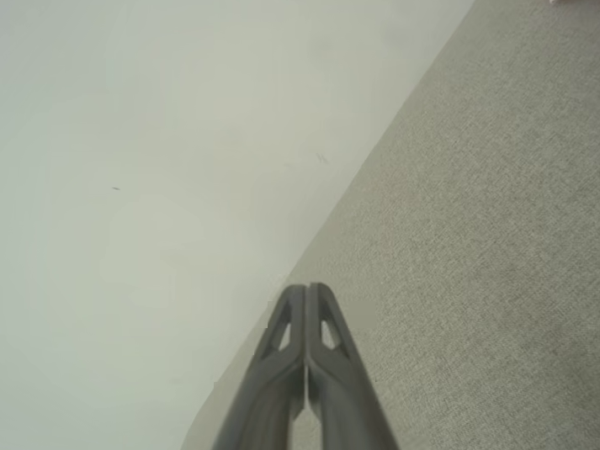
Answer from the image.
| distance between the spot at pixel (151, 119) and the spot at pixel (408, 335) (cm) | 47.8 |
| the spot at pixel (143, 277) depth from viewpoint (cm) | 70.3 |
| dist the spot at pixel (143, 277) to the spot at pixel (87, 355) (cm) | 23.1 |
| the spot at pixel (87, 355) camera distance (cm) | 78.2 |
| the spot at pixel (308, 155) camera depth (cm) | 60.7 |
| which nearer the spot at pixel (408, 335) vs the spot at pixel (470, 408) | spot at pixel (470, 408) |
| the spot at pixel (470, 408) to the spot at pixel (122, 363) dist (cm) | 76.0 |
